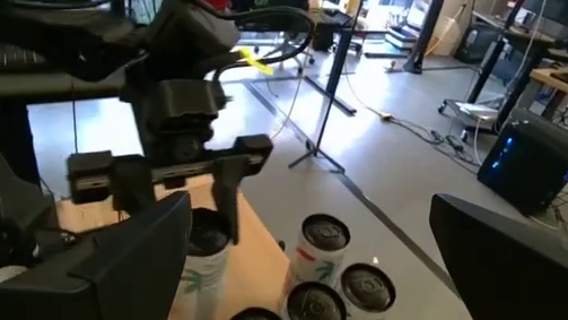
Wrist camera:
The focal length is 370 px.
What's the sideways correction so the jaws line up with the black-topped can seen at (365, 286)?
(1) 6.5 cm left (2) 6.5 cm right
2
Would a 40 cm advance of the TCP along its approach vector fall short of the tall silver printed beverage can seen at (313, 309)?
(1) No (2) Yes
1
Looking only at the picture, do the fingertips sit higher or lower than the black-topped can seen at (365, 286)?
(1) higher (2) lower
1
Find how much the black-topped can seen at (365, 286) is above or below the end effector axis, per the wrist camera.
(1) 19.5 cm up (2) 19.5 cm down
2
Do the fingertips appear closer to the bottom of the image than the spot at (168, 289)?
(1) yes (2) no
2
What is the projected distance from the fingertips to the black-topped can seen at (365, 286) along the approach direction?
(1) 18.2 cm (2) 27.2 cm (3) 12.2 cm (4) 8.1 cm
1
